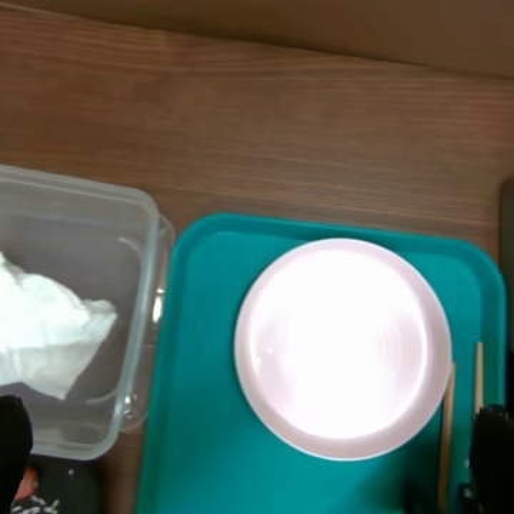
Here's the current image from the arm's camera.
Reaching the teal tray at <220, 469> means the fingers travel 0.027m left, 0.262m down and 0.204m forward.
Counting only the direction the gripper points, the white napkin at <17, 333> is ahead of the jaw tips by 0.234m.
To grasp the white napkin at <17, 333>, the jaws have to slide left.
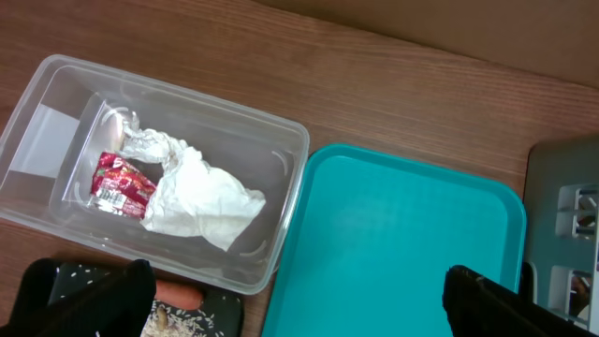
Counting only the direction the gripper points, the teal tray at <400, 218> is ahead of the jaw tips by 0.271m.
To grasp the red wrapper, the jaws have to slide left.
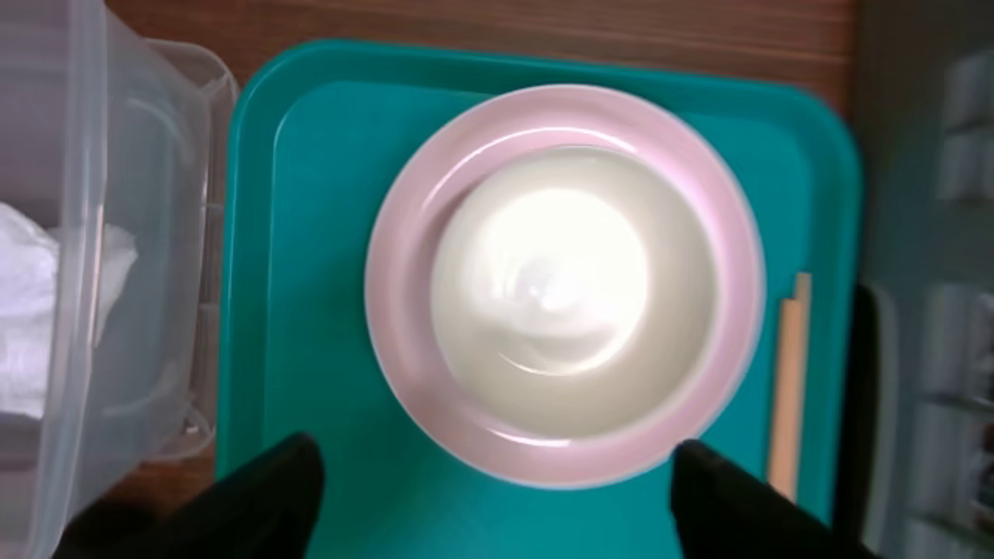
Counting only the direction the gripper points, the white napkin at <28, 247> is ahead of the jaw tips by 0.117m.
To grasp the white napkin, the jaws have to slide left.
